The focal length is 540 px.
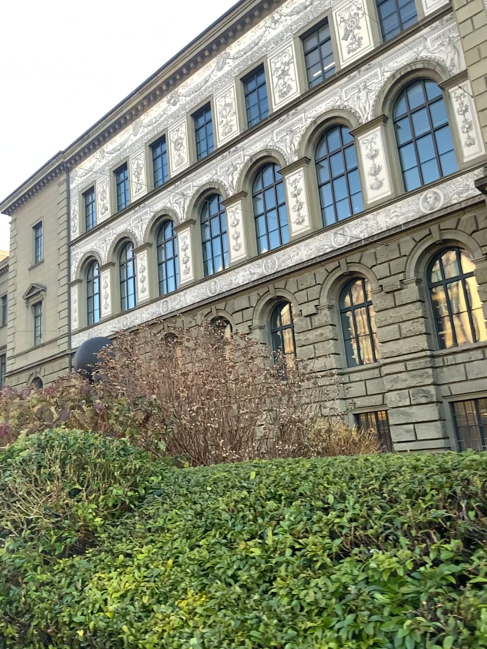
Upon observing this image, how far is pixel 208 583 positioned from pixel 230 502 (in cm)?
80

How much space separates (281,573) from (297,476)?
46.0 inches

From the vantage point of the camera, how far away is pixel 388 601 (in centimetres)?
228

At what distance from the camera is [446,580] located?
228 centimetres

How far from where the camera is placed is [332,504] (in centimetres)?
323

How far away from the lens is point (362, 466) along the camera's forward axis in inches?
147

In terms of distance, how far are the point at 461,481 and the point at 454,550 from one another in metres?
0.67

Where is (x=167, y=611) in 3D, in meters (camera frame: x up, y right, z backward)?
(-1.57, -0.40, -2.88)

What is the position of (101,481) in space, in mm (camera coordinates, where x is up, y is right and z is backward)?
(-1397, -1199, -4590)

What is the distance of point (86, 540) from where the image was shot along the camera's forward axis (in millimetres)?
3996

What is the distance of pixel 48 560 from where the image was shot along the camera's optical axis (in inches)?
152

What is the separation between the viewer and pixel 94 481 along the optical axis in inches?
179

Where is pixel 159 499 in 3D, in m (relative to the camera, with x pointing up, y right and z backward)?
(-1.43, -0.65, -4.24)

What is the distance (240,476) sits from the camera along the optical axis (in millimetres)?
4160

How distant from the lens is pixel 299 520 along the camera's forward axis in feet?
10.4
